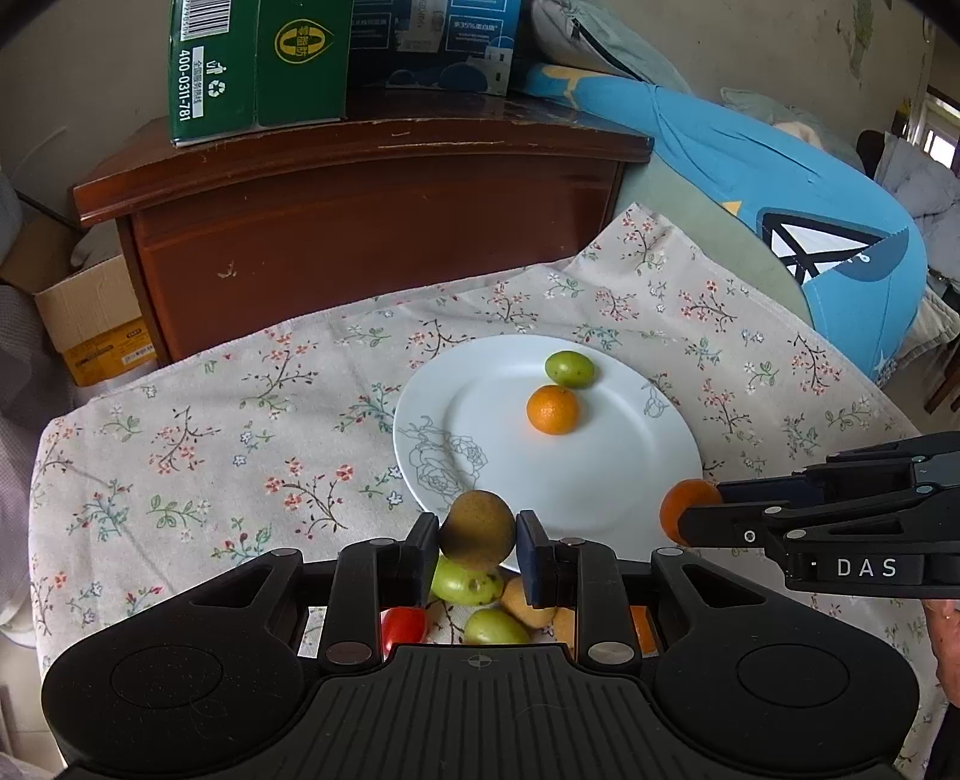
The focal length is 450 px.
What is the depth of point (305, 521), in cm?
23.6
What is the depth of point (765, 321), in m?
0.334
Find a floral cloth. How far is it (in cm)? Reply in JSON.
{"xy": [255, 445], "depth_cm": 26.4}
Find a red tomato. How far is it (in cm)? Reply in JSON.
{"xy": [401, 624], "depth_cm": 19.0}
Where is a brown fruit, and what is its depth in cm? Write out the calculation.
Position in the image: (478, 531)
Edge pixels: (463, 566), (496, 496)
Span in pixels = √((496 - 463)² + (566 - 496)²) = 77 px
Actual span ≈ 2.7 cm
Distance = focal length · actual span / span in pixels = 450 · 2.7 / 77 = 15.8 cm
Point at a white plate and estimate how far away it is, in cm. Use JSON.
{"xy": [598, 483], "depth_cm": 27.4}
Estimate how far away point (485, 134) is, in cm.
28.9
